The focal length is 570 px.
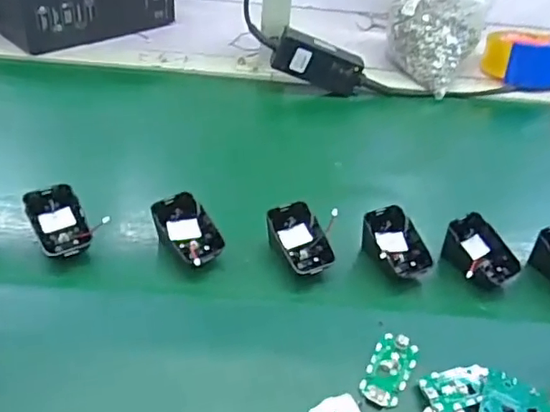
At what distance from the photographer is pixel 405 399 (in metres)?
0.414

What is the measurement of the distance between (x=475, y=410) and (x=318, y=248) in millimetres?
183

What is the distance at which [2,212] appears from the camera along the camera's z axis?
54.8 centimetres

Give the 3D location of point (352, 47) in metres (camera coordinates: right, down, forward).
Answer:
(0.123, -0.251, 0.903)

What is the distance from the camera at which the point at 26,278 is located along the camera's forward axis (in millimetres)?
490

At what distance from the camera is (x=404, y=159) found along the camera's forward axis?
32.69 inches

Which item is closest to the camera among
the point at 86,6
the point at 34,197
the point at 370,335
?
the point at 370,335

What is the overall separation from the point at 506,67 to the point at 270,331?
57.5 centimetres

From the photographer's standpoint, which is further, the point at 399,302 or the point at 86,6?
the point at 86,6

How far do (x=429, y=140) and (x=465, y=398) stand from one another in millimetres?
484

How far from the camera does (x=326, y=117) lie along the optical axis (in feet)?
2.661

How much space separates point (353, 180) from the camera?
2.748ft

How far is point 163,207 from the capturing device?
51.2 cm

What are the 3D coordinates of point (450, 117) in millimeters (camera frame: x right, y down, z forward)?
(251, -127, 814)

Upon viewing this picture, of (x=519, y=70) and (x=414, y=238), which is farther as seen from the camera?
(x=519, y=70)

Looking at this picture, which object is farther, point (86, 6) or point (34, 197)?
point (86, 6)

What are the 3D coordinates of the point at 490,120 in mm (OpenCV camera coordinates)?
(317, -125, 838)

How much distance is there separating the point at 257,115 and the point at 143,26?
0.230m

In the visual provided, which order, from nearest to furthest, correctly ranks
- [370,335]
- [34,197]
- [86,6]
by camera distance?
[370,335] < [34,197] < [86,6]

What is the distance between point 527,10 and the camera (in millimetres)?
1051

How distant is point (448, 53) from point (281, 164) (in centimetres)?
28.0

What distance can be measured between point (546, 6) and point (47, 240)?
0.947 meters

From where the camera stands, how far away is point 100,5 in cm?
81.5
